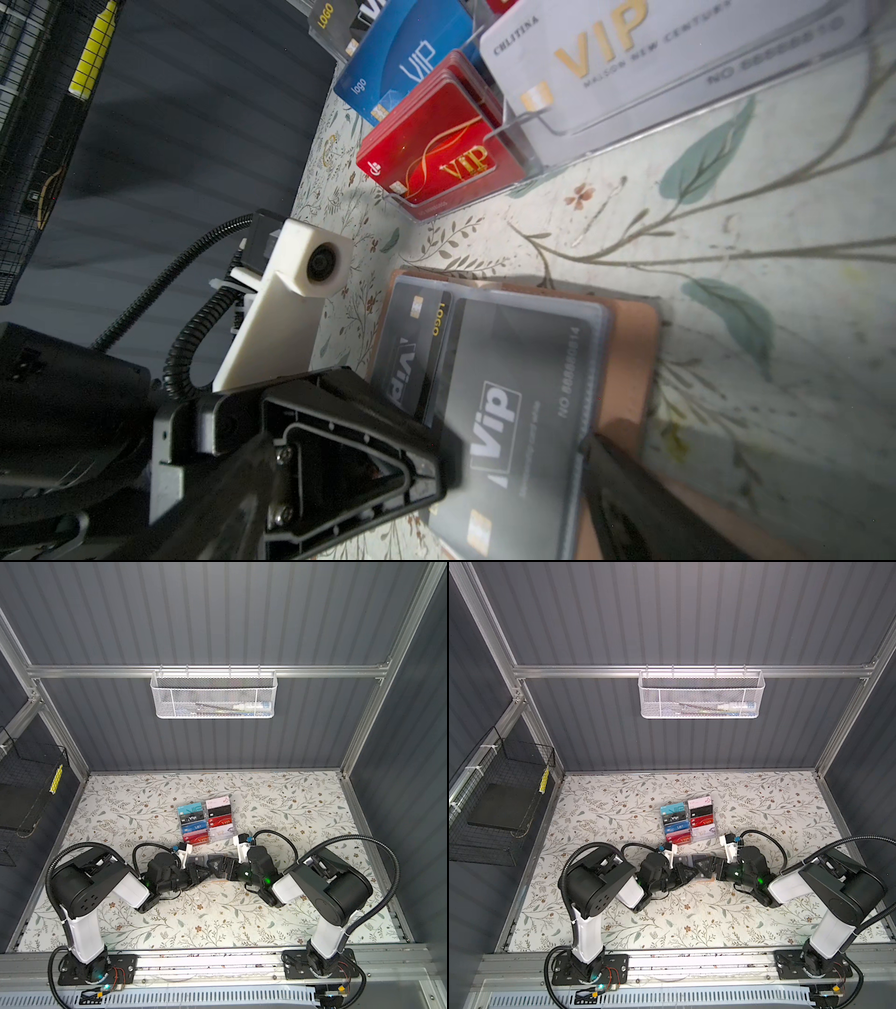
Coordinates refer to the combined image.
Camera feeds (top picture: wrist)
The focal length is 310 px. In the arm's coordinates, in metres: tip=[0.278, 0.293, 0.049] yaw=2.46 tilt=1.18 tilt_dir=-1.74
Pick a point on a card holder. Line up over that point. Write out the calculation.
Card holder: at (631, 349)
Going straight down, the gripper lands at: (499, 450)
Offset right in the image ≈ 0.050 m
Offset up in the image ≈ 0.026 m
Image right, in the arm's axes = (cos(yaw), sin(yaw)) = (cos(2.46), sin(2.46)) = (-0.777, 0.630)
Image up, in the arm's axes = (-sin(yaw), cos(yaw)) = (-0.630, -0.777)
Move = offset right × image right + offset up × image up = 0.050 × (-0.777, 0.630) + 0.026 × (-0.630, -0.777) = (-0.055, 0.011) m
New position = tip + move = (0.278, 0.293) + (-0.055, 0.011) = (0.223, 0.304) m
Distance to move = √((-0.055)² + 0.011²) = 0.056 m
Already lined up (within 0.02 m)? 0.056 ≥ 0.02, so no
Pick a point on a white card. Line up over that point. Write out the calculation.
White card: at (631, 59)
Going straight down, the gripper lands at: (499, 450)
Offset right in the image ≈ 0.078 m
Offset up in the image ≈ 0.104 m
Image right, in the arm's axes = (cos(yaw), sin(yaw)) = (cos(2.46), sin(2.46)) = (-0.777, 0.630)
Image up, in the arm's axes = (-sin(yaw), cos(yaw)) = (-0.630, -0.777)
Move = offset right × image right + offset up × image up = 0.078 × (-0.777, 0.630) + 0.104 × (-0.630, -0.777) = (-0.126, -0.032) m
New position = tip + move = (0.278, 0.293) + (-0.126, -0.032) = (0.152, 0.261) m
Distance to move = √((-0.126)² + (-0.032)²) = 0.130 m
Already lined up (within 0.02 m)? 0.130 ≥ 0.02, so no
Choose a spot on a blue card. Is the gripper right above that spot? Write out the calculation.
Blue card: at (403, 63)
Going straight down, the gripper lands at: (499, 450)
Offset right in the image ≈ 0.001 m
Offset up in the image ≈ 0.161 m
Image right, in the arm's axes = (cos(yaw), sin(yaw)) = (cos(2.46), sin(2.46)) = (-0.777, 0.630)
Image up, in the arm's axes = (-sin(yaw), cos(yaw)) = (-0.630, -0.777)
Move = offset right × image right + offset up × image up = 0.001 × (-0.777, 0.630) + 0.161 × (-0.630, -0.777) = (-0.102, -0.124) m
New position = tip + move = (0.278, 0.293) + (-0.102, -0.124) = (0.176, 0.169) m
Distance to move = √((-0.102)² + (-0.124)²) = 0.161 m
Lined up (within 0.02 m)? 0.161 ≥ 0.02, so no
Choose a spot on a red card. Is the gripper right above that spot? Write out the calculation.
Red card: at (436, 160)
Going straight down, the gripper lands at: (499, 450)
Offset right in the image ≈ -0.007 m
Offset up in the image ≈ 0.124 m
Image right, in the arm's axes = (cos(yaw), sin(yaw)) = (cos(2.46), sin(2.46)) = (-0.777, 0.630)
Image up, in the arm's axes = (-sin(yaw), cos(yaw)) = (-0.630, -0.777)
Move = offset right × image right + offset up × image up = -0.007 × (-0.777, 0.630) + 0.124 × (-0.630, -0.777) = (-0.073, -0.101) m
New position = tip + move = (0.278, 0.293) + (-0.073, -0.101) = (0.205, 0.192) m
Distance to move = √((-0.073)² + (-0.101)²) = 0.125 m
Lined up (within 0.02 m)? 0.125 ≥ 0.02, so no
